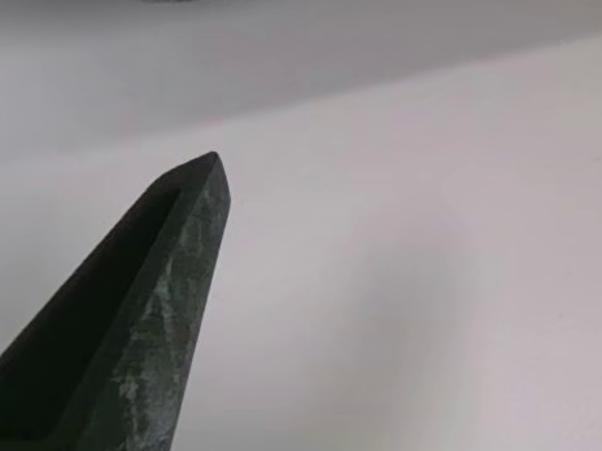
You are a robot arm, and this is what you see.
Of the spot at column 121, row 268 and the spot at column 88, row 106, which lies nearer to the camera?
the spot at column 121, row 268
Can you tell how far the spot at column 155, row 134 is from the camera?
29.2 cm
Relative to the camera, is the spot at column 105, row 319 nearer than the spot at column 13, row 274? Yes or no?
yes
Compute the norm of the vector from the spot at column 155, row 134 to the spot at column 476, row 46.
11.2 cm
